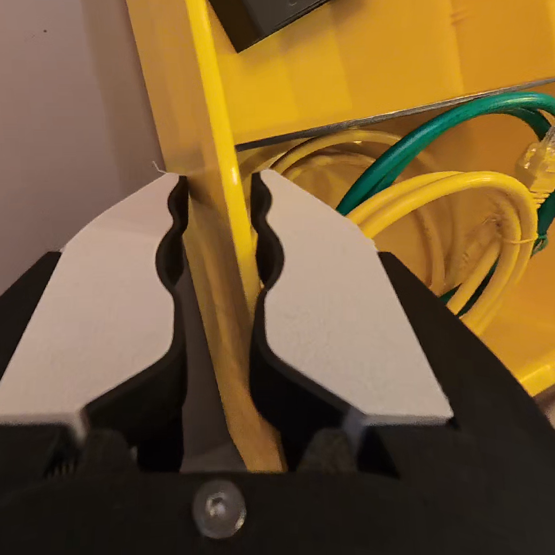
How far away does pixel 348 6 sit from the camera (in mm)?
204

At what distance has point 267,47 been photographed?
0.612ft

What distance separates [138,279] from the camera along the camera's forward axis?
0.08 meters

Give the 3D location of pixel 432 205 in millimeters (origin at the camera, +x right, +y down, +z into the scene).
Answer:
(79, -41, 233)

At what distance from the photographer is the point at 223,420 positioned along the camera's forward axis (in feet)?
0.72

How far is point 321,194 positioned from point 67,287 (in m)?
0.15

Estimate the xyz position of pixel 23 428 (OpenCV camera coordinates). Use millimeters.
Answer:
(-36, 21, 61)

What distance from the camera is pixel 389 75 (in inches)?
8.74

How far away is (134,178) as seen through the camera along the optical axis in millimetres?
175

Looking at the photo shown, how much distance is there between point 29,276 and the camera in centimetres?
8.2

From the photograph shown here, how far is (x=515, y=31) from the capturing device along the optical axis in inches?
8.55

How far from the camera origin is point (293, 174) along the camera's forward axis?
198mm

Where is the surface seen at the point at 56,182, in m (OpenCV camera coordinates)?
(-0.090, -0.039, 0.161)
